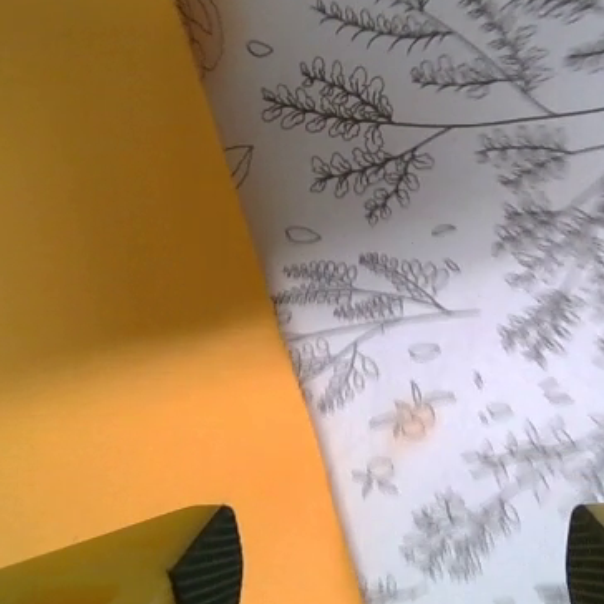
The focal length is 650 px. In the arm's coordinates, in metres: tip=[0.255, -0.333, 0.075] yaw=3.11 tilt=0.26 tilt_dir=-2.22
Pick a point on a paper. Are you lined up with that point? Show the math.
Paper: pixel (73, 375)
Going straight down, the gripper lands at: (364, 395)
Error right in the picture ≈ -0.059 m
Error up in the picture ≈ 0.010 m
Picture right, in the arm's axes = (cos(yaw), sin(yaw)) = (cos(3.11), sin(3.11)) = (-1.000, 0.032)
Picture up, in the arm's axes = (-sin(yaw), cos(yaw)) = (-0.032, -1.000)
Move = error right × picture right + error up × picture up = -0.059 × (-1.000, 0.032) + 0.010 × (-0.032, -1.000) = (0.059, -0.012) m
New position = tip + move = (0.255, -0.333) + (0.059, -0.012) = (0.314, -0.345) m
Length of the move = √(0.059² + (-0.012)²) = 0.060 m
Lined up (within 0.02 m)? 0.060 ≥ 0.02, so no
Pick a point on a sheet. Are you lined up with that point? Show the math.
Sheet: pixel (571, 155)
Going straight down, the gripper lands at: (364, 395)
Error right in the picture ≈ 0.045 m
Error up in the picture ≈ 0.051 m
Picture right, in the arm's axes = (cos(yaw), sin(yaw)) = (cos(3.11), sin(3.11)) = (-1.000, 0.032)
Picture up, in the arm's axes = (-sin(yaw), cos(yaw)) = (-0.032, -1.000)
Move = error right × picture right + error up × picture up = 0.045 × (-1.000, 0.032) + 0.051 × (-0.032, -1.000) = (-0.047, -0.050) m
New position = tip + move = (0.255, -0.333) + (-0.047, -0.050) = (0.208, -0.383) m
Length of the move = √((-0.047)² + (-0.050)²) = 0.069 m
Lined up (within 0.02 m)? 0.069 ≥ 0.02, so no
